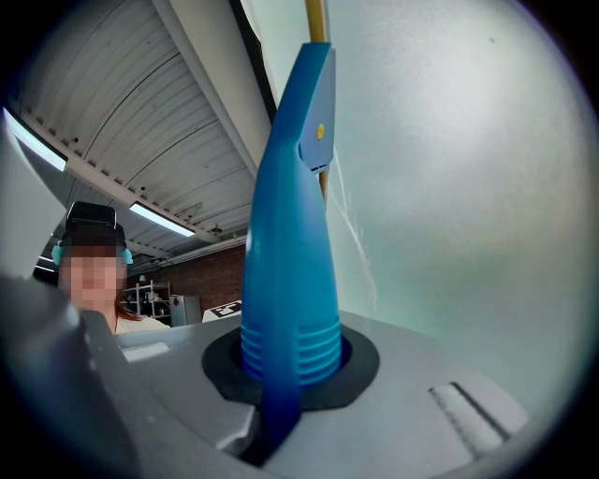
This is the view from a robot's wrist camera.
**Question:** Does point column 213, row 261 appear deeper in the image than point column 239, row 186?
**Answer:** Yes

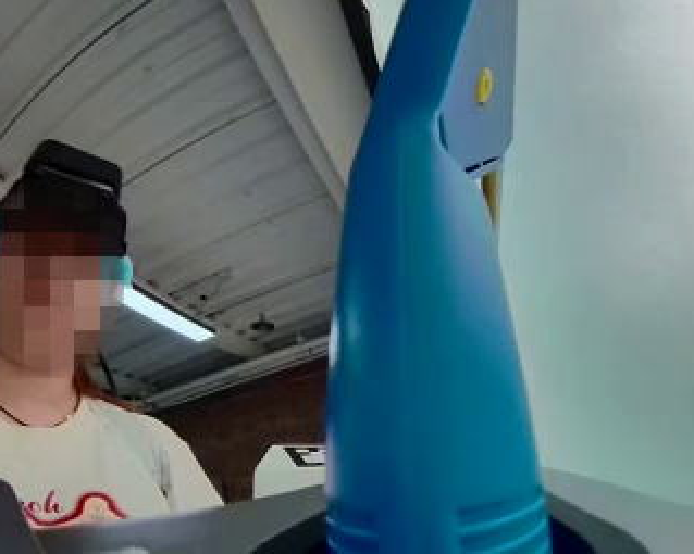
**Question:** Does point column 205, row 203 appear deeper in the image than point column 301, row 363?
**Answer:** No

